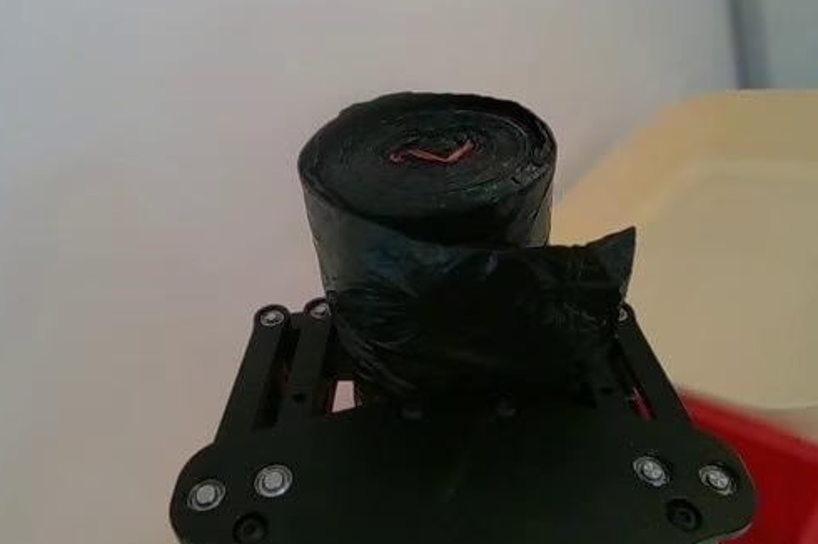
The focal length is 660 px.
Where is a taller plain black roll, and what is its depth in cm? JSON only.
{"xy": [426, 187], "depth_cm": 11.7}
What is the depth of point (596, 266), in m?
0.116
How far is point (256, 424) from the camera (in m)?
0.127
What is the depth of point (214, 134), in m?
0.365
